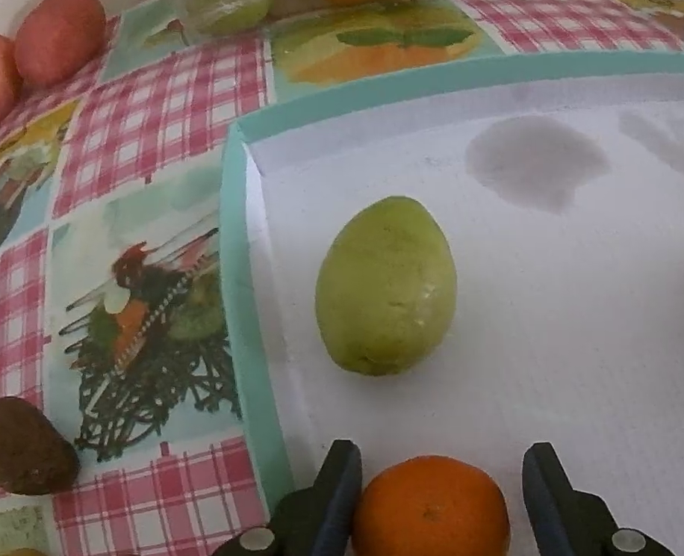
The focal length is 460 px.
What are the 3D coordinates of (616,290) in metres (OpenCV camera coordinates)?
(0.093, 0.002, 0.137)

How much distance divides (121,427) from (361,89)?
151 mm

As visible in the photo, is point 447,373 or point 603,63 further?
point 603,63

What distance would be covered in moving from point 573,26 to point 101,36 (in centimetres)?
33.7

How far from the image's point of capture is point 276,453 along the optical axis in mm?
113

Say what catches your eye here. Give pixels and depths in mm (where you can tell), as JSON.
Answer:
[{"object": "white teal-rimmed tray", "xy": [251, 285]}, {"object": "round orange tangerine", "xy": [431, 529], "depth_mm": 88}]

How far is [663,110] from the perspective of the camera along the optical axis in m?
0.17

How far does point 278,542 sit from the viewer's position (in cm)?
7.5

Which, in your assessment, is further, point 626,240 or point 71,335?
point 71,335

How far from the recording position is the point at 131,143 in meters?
0.21

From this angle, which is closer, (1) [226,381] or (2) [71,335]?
(1) [226,381]

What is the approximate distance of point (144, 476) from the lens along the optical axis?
13.8 cm

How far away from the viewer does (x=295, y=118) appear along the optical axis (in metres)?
0.17

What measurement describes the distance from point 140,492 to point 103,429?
2.9cm

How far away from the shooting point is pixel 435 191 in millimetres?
167

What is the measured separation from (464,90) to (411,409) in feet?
0.41

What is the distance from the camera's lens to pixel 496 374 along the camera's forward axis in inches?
5.18

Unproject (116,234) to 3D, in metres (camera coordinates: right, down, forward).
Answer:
(-0.102, -0.022, 0.189)
